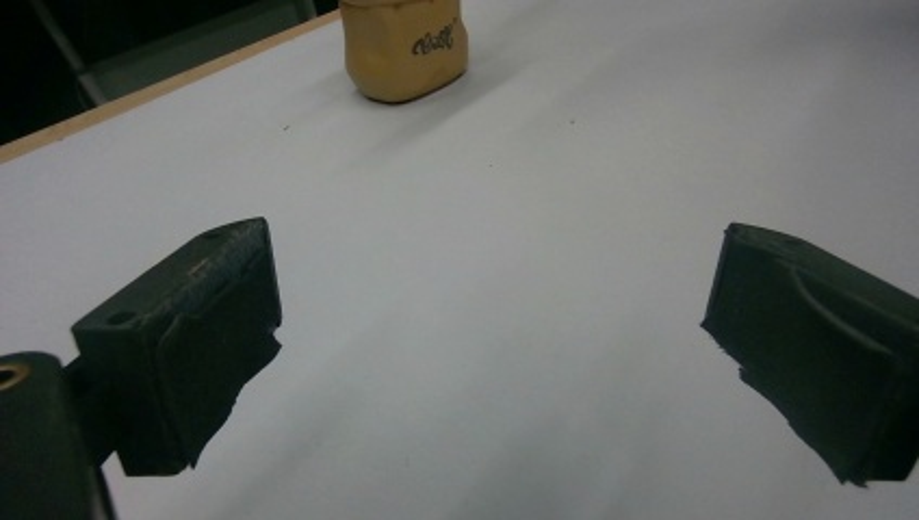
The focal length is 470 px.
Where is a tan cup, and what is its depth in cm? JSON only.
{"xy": [406, 40], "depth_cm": 28.3}
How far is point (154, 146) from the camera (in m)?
0.31
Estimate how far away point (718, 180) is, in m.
0.22
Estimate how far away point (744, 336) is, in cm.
8.4
